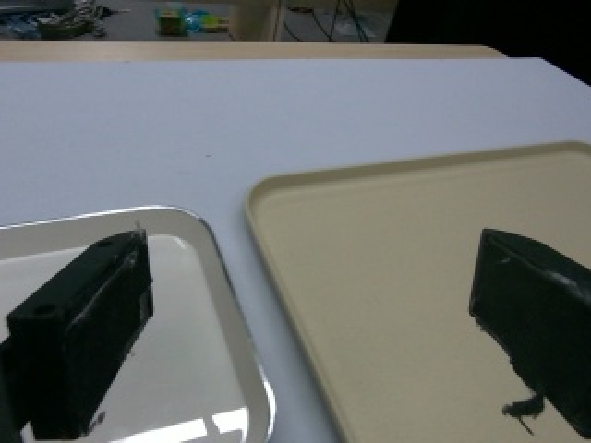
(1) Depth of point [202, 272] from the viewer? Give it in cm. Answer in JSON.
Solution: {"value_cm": 23}
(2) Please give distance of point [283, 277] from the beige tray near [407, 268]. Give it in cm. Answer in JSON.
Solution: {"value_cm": 8}
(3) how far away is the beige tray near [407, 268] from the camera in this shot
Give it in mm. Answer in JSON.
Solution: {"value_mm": 259}
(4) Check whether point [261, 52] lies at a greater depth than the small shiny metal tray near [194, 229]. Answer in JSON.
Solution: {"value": true}
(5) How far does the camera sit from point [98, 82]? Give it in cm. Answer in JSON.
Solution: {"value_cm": 34}
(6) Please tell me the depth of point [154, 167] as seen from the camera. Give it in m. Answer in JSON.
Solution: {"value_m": 0.28}
